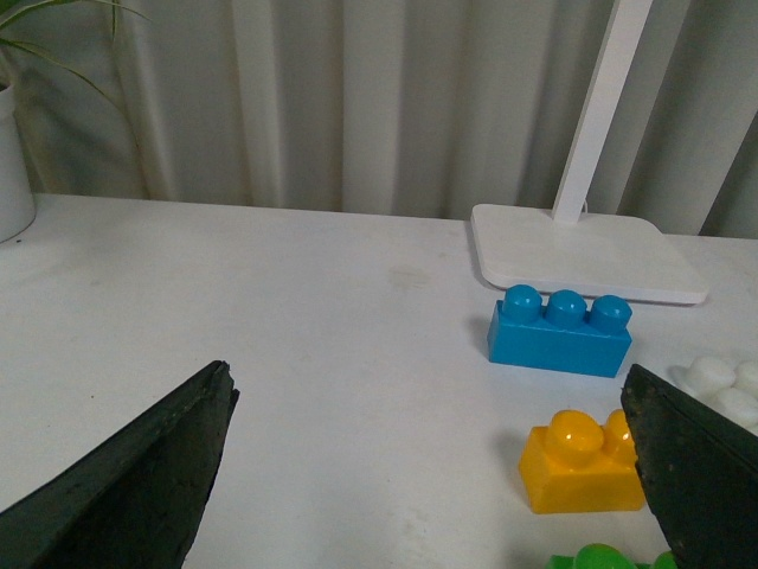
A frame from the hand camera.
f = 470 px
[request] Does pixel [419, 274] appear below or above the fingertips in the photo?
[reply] above
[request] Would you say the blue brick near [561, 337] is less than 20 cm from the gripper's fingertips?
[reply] no
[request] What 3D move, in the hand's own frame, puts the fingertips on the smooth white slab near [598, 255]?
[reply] 21.7 cm to the right, 14.3 cm down and 35.9 cm forward
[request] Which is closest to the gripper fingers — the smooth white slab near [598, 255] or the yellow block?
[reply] yellow block
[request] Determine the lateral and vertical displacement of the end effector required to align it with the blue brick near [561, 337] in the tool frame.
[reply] 12.3 cm to the right and 13.3 cm down
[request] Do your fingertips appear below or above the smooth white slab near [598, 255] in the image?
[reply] below
